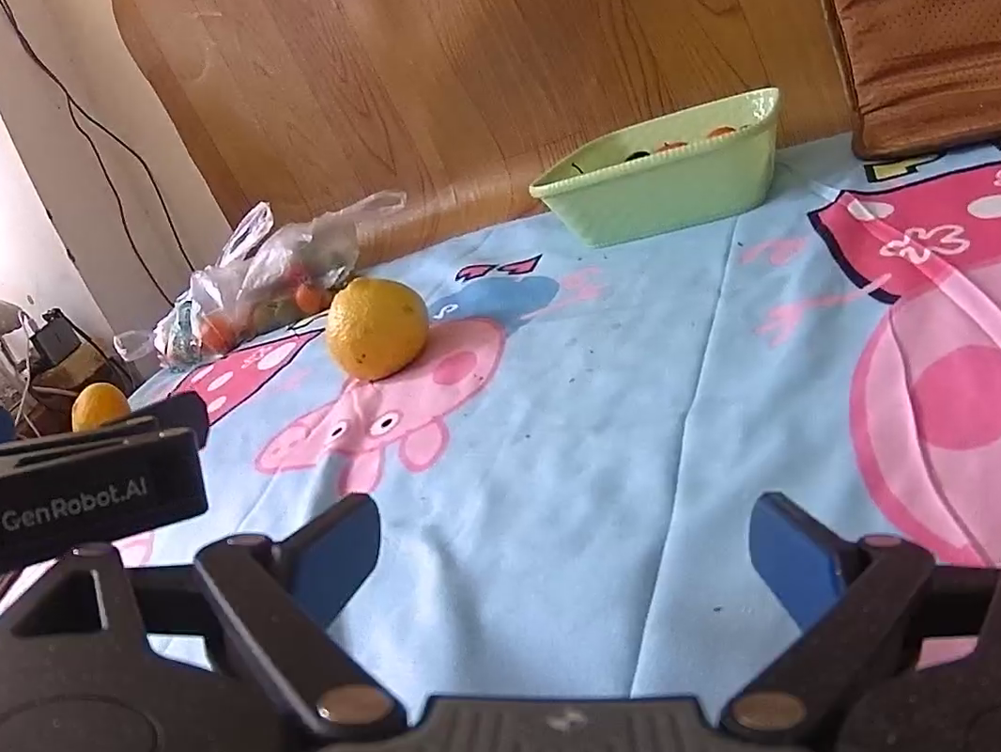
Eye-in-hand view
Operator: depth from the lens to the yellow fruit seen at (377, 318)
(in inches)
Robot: 15.7 inches
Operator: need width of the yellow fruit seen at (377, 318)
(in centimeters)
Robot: 6.3 centimeters
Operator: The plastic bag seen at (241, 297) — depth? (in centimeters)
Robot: 64.3 centimeters
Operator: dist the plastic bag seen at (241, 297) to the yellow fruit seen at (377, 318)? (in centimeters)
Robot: 32.3 centimeters
